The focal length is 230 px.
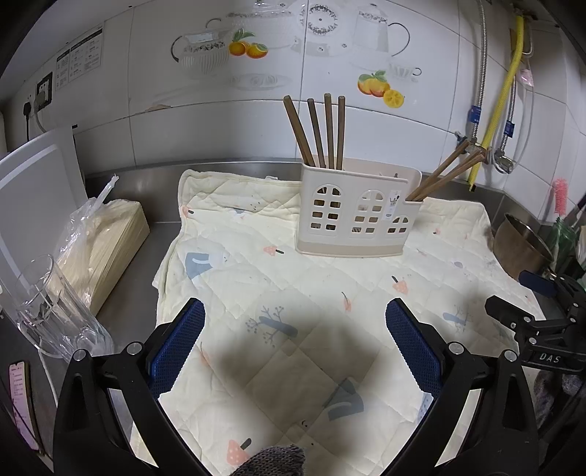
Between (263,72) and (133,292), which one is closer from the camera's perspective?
(133,292)

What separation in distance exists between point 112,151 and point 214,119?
0.241 metres

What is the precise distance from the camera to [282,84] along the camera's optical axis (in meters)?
0.315

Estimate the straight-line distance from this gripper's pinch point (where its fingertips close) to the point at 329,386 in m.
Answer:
0.135

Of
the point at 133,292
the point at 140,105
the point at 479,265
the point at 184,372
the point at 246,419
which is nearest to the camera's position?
the point at 246,419

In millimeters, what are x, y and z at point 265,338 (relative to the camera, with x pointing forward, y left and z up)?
(232, 33, -113)

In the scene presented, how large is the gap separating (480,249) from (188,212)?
0.634 meters

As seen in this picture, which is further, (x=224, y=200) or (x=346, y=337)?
(x=224, y=200)

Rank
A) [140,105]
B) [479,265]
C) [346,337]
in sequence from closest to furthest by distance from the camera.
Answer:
1. [346,337]
2. [140,105]
3. [479,265]

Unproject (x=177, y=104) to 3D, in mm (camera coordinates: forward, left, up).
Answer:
(309, 209, 234)

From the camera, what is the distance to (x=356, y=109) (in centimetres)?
34.9

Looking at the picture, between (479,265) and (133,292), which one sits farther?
(479,265)

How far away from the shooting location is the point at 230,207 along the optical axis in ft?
1.271

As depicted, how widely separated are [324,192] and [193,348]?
0.250 m

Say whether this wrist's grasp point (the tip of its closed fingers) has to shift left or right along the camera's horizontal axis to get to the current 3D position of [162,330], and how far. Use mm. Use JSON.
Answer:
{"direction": "left", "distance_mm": 54}

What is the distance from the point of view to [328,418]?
160 mm

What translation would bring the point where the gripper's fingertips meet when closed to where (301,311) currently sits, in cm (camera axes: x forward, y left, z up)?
(13.6, -0.8, -5.6)

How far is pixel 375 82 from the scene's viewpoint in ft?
1.042

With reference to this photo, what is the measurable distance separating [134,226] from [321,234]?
12.68 inches

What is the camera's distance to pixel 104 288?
235 millimetres

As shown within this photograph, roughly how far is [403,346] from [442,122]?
485mm

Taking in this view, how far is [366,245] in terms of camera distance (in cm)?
34.6

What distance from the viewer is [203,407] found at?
0.156m

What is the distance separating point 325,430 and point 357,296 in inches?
7.10

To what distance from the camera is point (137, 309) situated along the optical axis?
24.3 centimetres

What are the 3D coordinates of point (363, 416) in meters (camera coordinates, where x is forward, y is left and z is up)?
(0.160, -0.066, -0.175)

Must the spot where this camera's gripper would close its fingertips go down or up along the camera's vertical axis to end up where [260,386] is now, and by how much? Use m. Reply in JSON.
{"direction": "down", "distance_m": 0.112}
